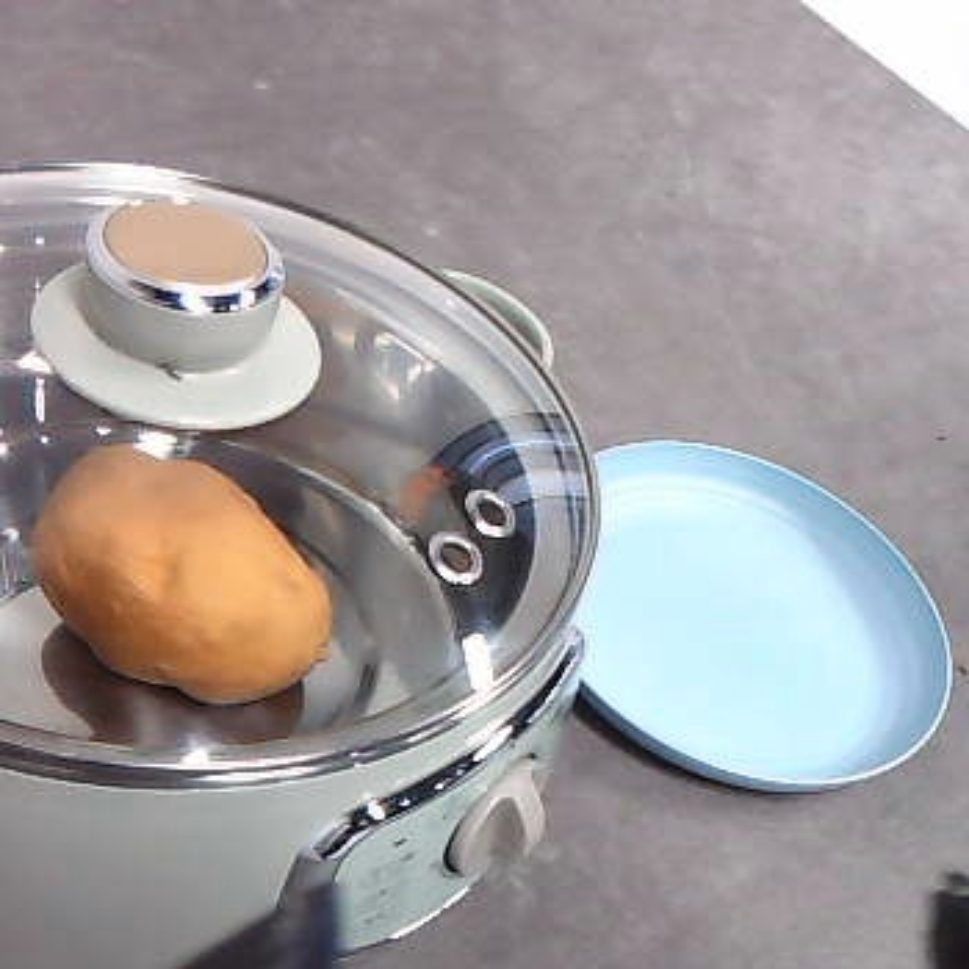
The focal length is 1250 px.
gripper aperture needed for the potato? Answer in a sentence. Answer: The potato measures 89 mm across.
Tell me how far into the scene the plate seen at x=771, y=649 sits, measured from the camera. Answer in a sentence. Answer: The distance between the lens and the plate seen at x=771, y=649 is 564 mm.
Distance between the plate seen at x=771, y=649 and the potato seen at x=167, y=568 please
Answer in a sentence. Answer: The distance from the plate seen at x=771, y=649 to the potato seen at x=167, y=568 is 283 mm.
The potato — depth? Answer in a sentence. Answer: From the lens, the potato is about 357 mm away.
